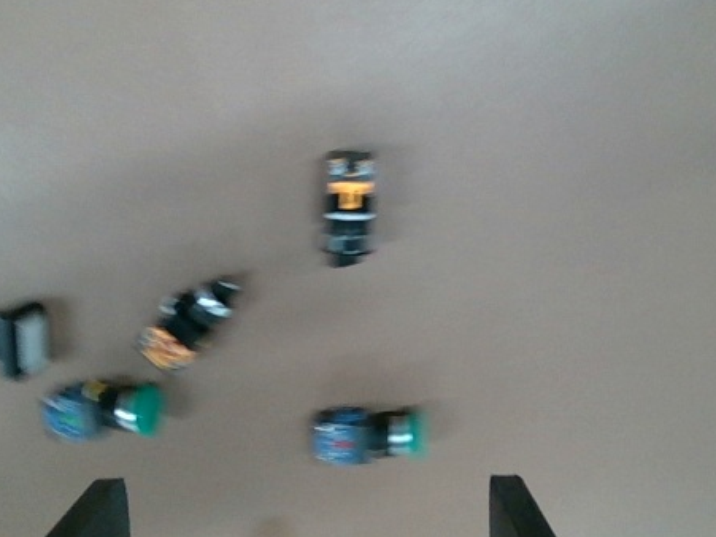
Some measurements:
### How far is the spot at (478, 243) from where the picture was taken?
Depth: 43.4 centimeters.

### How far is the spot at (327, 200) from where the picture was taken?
Depth: 39.7 centimeters.

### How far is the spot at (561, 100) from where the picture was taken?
Depth: 40.5 centimeters.

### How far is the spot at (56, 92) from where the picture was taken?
Depth: 40.3 centimeters.

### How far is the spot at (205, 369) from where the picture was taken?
Depth: 46.2 centimeters.

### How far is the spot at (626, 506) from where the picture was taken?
Depth: 49.8 centimeters.

